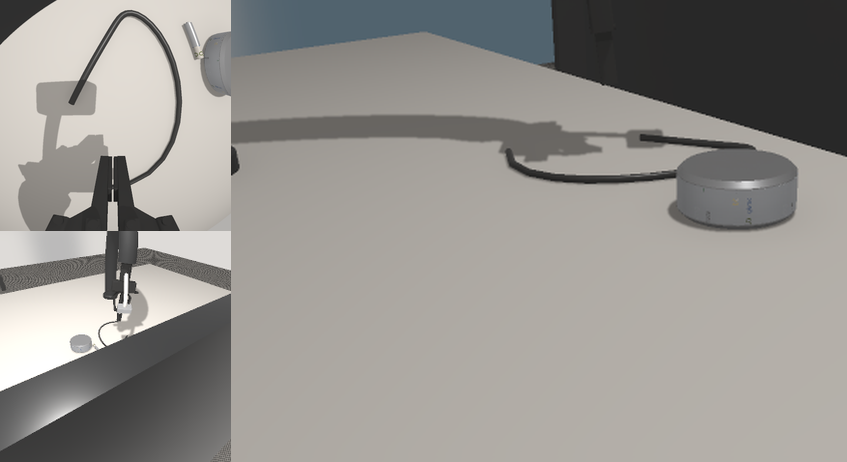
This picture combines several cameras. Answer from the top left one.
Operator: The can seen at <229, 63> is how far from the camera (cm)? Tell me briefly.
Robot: The z-distance from the camera to the can seen at <229, 63> is 11.1cm.
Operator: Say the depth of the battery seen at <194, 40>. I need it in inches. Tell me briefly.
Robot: The battery seen at <194, 40> is at a depth of 4.9in.
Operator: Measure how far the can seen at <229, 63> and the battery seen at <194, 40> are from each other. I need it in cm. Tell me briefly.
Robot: From the can seen at <229, 63> to the battery seen at <194, 40> it is 4.8cm.
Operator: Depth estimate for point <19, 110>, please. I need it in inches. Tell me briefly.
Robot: Looking through the camera, point <19, 110> is about 5.2in away.
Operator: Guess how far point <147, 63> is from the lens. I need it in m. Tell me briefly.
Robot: Measured from the camera, point <147, 63> is 0.136m away.
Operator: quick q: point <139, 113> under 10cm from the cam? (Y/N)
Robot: N.
